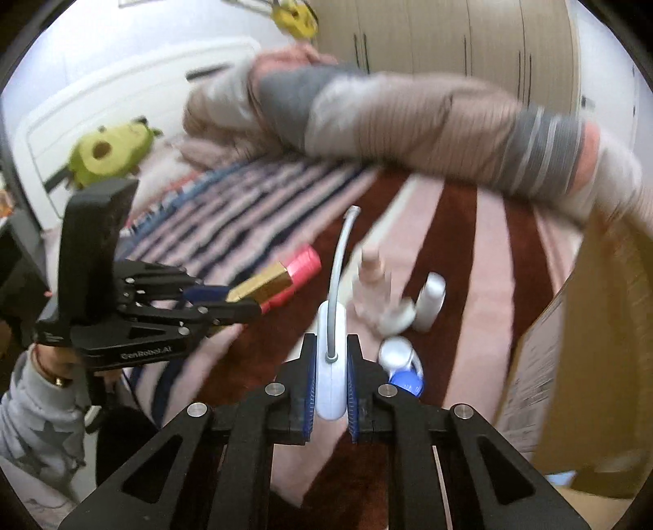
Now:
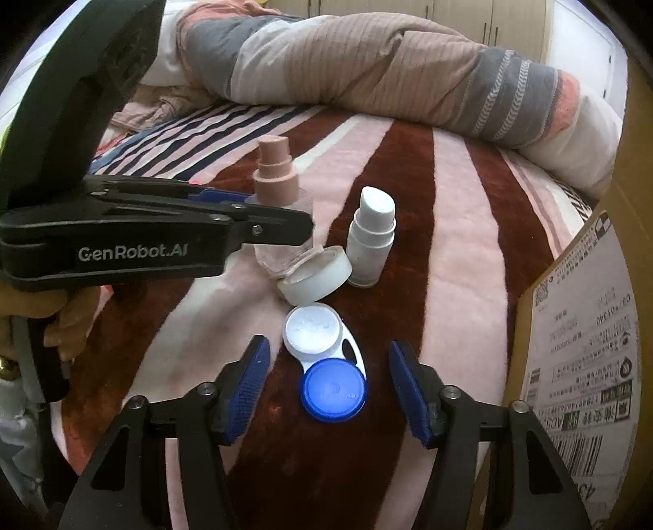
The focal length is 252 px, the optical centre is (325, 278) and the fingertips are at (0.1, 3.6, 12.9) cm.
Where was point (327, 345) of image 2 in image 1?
[403, 363]
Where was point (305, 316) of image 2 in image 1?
[391, 346]
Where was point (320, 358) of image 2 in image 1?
[399, 371]
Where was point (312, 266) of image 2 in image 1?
[394, 314]
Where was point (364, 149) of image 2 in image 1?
[424, 217]
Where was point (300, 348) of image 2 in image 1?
[389, 364]
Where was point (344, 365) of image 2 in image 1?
[412, 375]
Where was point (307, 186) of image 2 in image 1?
[386, 254]
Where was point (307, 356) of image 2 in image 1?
[392, 369]
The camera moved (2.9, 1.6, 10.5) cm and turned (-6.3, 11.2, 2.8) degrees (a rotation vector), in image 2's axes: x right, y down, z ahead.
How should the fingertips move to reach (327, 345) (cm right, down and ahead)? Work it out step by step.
In image 1: (403, 363)
Lens distortion: too large to triangulate
Depth by eye ≈ 11.8 cm
Right of the camera = (x - centre x) · depth / focal length = (327 - 325) · 11.8 / 252 = 0.1 cm
Down from the camera = (y - centre y) · depth / focal length = (345 - 278) · 11.8 / 252 = 3.1 cm
Offset = (right, down, depth) - fingertips = (0.1, 3.1, 11.8) - (0.1, 3.6, 12.9) = (0.0, -0.5, -1.1) cm
Between the fingers? yes
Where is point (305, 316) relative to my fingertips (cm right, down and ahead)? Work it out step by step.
In image 1: (391, 346)
Lens distortion: too large to triangulate
Depth by eye ≈ 12.8 cm
Right of the camera = (x - centre x) · depth / focal length = (305 - 325) · 12.8 / 252 = -1.0 cm
Down from the camera = (y - centre y) · depth / focal length = (316 - 278) · 12.8 / 252 = 1.9 cm
Offset = (right, down, depth) - fingertips = (-1.0, 1.9, 12.8) - (0.1, 3.6, 12.9) = (-1.1, -1.7, -0.1) cm
Between the fingers? maybe
